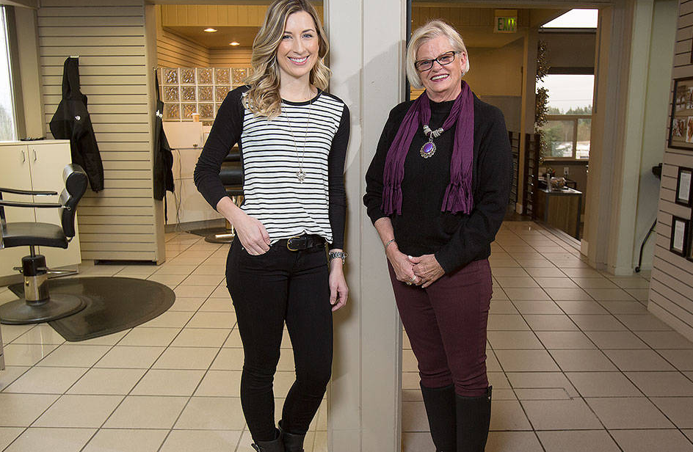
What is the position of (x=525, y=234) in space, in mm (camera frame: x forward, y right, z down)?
(7308, 2075, 97)

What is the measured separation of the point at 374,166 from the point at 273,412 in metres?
0.88

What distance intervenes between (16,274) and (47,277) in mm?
736

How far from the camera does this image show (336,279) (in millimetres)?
2137

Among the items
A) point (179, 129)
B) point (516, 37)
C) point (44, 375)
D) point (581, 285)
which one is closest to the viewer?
point (44, 375)

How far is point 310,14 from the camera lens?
198 centimetres

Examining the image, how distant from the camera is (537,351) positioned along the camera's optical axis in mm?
3703

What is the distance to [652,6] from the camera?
5086 millimetres

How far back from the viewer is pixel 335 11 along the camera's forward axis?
7.31 ft

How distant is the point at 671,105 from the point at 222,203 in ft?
11.4

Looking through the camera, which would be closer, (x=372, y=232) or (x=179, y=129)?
(x=372, y=232)

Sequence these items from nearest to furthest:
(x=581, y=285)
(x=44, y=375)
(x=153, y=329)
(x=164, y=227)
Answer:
(x=44, y=375)
(x=153, y=329)
(x=581, y=285)
(x=164, y=227)

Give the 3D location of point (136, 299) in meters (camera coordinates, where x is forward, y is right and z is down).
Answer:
(4.84, -1.54, 0.55)

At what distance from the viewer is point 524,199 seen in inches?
346

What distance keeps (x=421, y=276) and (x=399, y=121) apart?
520 mm

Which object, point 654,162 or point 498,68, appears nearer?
point 654,162

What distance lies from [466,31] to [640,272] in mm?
4387

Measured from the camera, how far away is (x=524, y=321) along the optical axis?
425 cm

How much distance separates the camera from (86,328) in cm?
416

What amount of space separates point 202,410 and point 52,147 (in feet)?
10.3

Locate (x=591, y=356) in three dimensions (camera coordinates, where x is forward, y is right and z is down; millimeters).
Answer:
(3605, 1422, 756)

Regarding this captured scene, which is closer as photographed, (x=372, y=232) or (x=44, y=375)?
(x=372, y=232)

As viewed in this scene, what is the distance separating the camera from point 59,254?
552 centimetres
